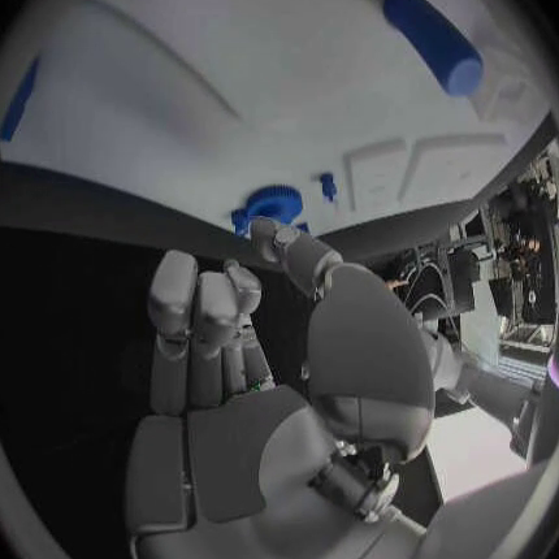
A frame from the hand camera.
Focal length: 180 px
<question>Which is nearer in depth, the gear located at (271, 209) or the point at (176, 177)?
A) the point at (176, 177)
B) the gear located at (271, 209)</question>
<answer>A)</answer>
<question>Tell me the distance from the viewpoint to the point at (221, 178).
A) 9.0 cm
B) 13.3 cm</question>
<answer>B)</answer>
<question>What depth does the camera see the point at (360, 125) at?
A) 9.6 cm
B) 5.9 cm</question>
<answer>A)</answer>
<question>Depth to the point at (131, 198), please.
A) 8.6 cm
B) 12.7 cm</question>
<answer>B)</answer>
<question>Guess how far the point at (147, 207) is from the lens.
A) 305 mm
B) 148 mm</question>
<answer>B)</answer>
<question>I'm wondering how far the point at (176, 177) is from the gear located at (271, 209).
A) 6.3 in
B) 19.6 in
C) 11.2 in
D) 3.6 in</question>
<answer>D)</answer>
